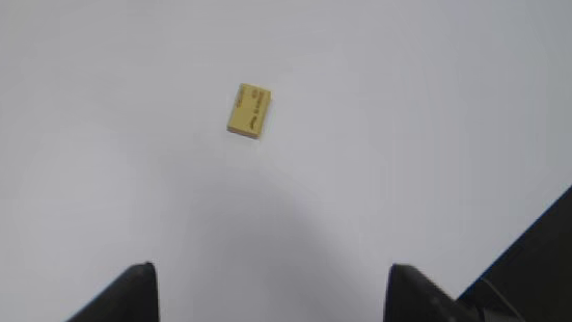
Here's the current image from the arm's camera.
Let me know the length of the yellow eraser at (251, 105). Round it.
3 cm
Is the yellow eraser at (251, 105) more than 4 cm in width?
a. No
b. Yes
a
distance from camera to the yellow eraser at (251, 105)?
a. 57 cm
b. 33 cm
b
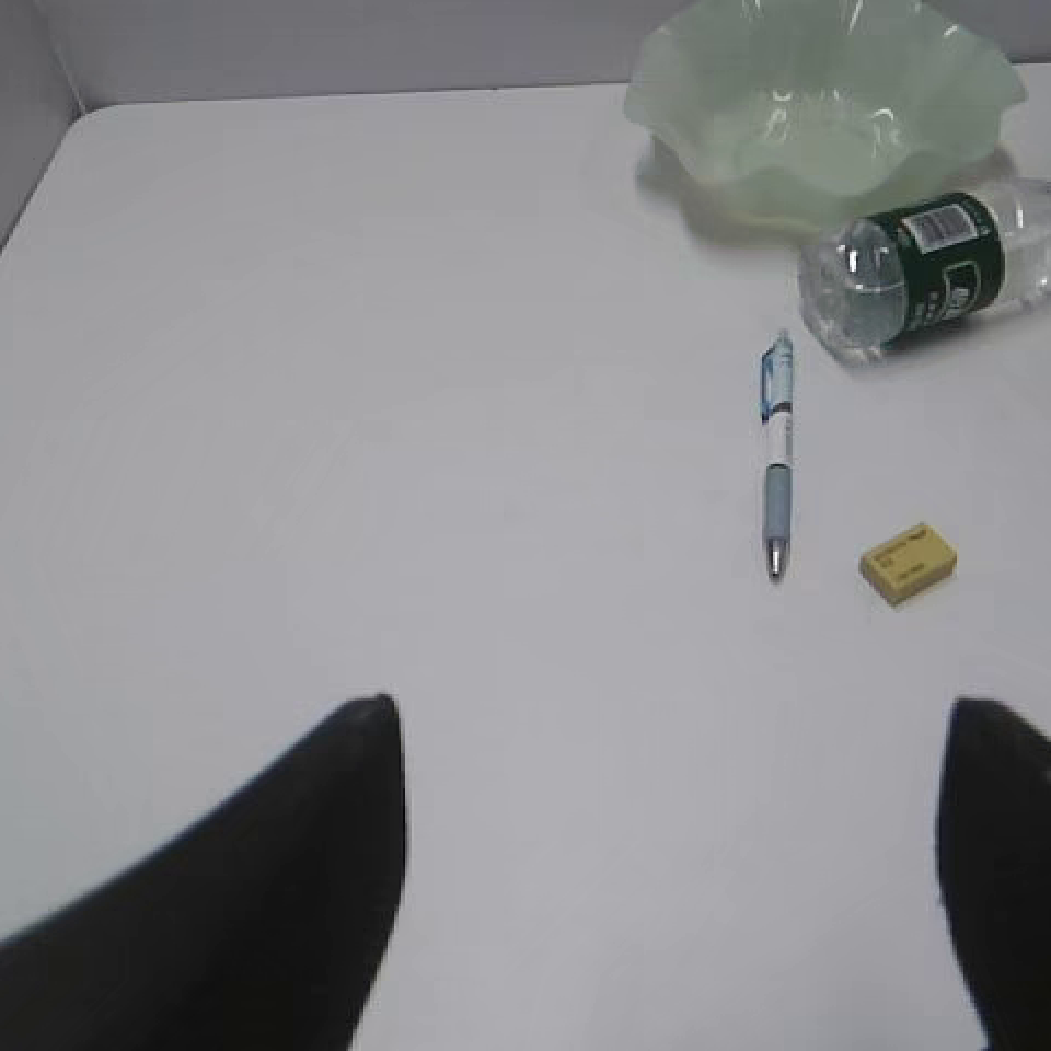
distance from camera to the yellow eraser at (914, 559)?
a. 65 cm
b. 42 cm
b
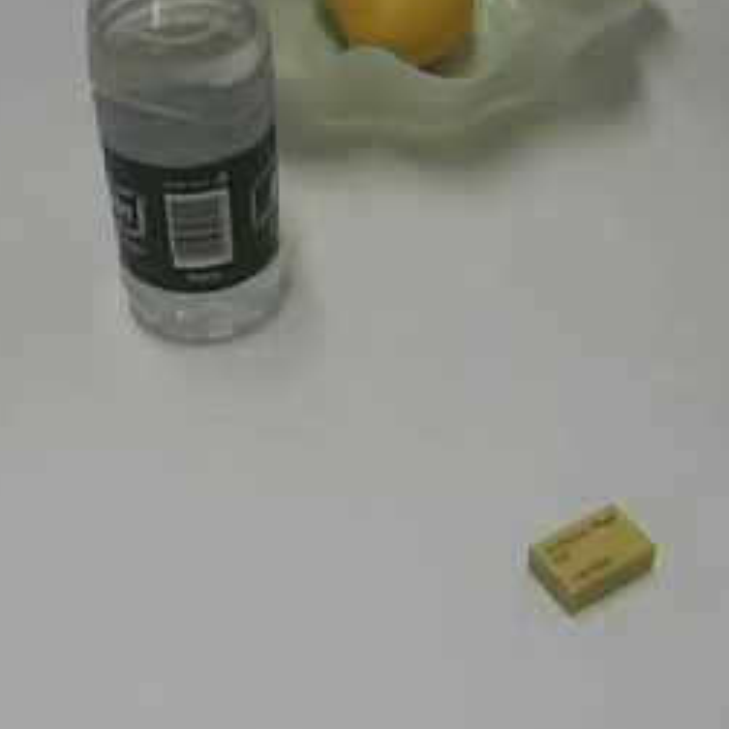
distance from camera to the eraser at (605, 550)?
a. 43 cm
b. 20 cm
a
